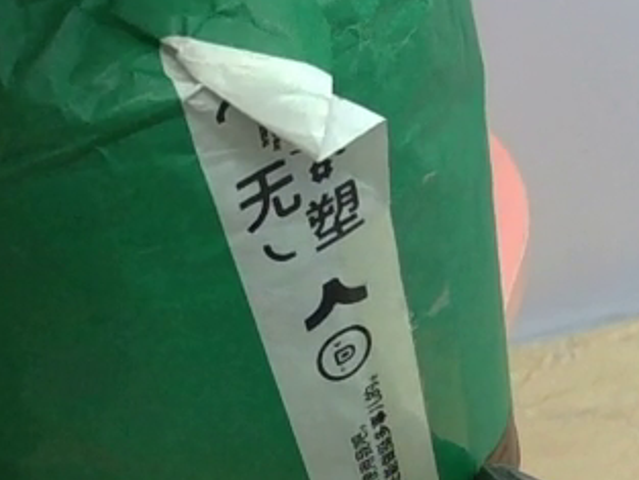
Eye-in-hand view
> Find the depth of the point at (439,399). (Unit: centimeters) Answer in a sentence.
The point at (439,399) lies at roughly 11.5 centimetres from the camera.
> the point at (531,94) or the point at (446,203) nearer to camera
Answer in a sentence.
Between the point at (531,94) and the point at (446,203), the one that comes first in depth is the point at (446,203).
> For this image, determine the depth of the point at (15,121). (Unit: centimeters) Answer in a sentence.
Measured from the camera, the point at (15,121) is 7.3 centimetres away.
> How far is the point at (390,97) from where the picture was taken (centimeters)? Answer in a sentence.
The point at (390,97) appears at a camera distance of 9.1 centimetres.
